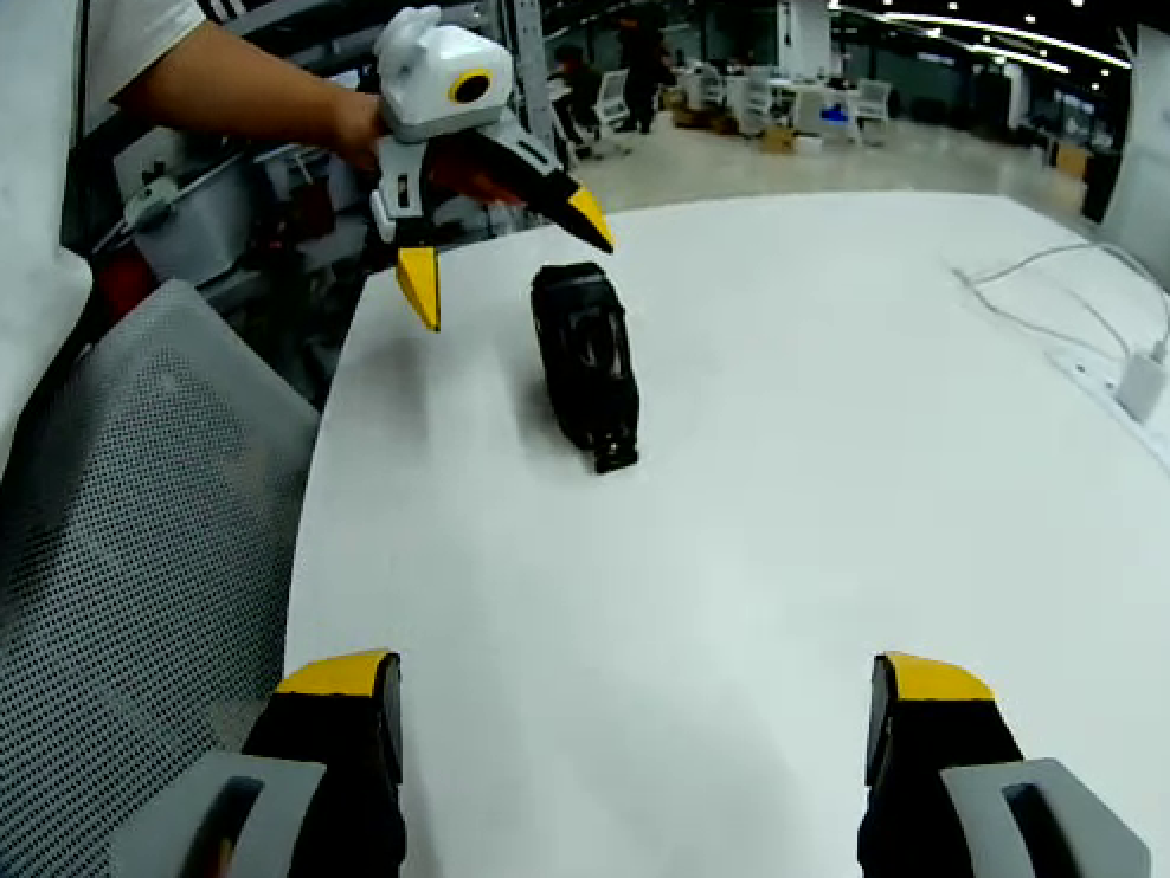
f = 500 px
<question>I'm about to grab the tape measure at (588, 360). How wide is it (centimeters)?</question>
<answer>4.7 cm, roughly.</answer>
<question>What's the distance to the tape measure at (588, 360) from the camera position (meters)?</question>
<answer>The depth is 0.258 m.</answer>
